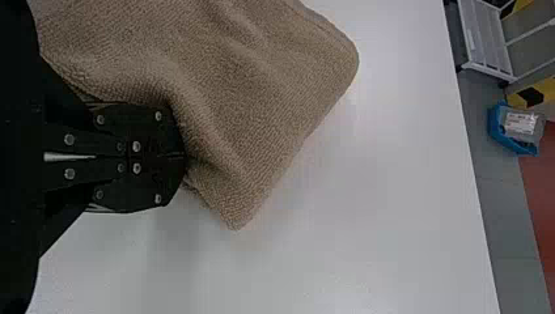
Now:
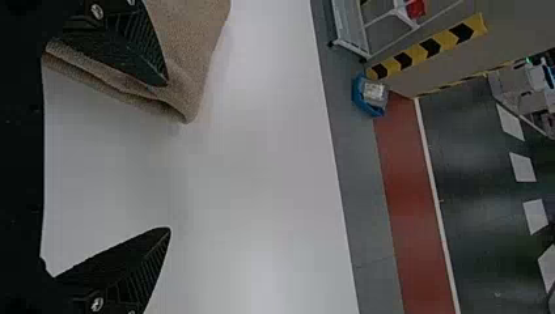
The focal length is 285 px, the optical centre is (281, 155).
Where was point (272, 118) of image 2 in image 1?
[390, 200]
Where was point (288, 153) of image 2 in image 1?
[414, 256]
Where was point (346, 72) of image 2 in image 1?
[478, 101]
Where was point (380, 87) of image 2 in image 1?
[531, 117]
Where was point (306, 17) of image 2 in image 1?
[443, 46]
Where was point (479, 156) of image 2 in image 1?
out of view
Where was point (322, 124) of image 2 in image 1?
[469, 205]
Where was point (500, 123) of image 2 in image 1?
out of view
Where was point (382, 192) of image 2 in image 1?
[537, 258]
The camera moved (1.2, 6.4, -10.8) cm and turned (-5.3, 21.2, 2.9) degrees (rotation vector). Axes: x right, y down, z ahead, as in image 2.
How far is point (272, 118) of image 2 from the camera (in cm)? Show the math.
Same point in image 1: (390, 200)
Lens distortion: small
Corrected for the turn = (390, 200) rotated by (5.3, -21.2, -2.9) degrees = (280, 168)
Parallax in y = 168 - 118 = 50 px
Pixels from centre = 168 - 155 = 13 px
Depth = (focal length · move down - pixels from centre · move ahead) / parallax = (285 · 6.4 - 13 · (-10.8)) / 50 = (1824 - (-140.4)) / 50 = 1964.4 / 50 = 39.3 cm
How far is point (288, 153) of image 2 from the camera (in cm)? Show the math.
Same point in image 1: (414, 256)
Lens distortion: small
Corrected for the turn = (414, 256) rotated by (5.3, -21.2, -2.9) degrees = (302, 216)
Parallax in y = 216 - 153 = 63 px
Pixels from centre = 216 - 155 = 61 px
Depth = (focal length · move down - pixels from centre · move ahead) / parallax = (285 · 6.4 - 61 · (-10.8)) / 63 = (1824 - (-658.8)) / 63 = 2482.8 / 63 = 39.4 cm
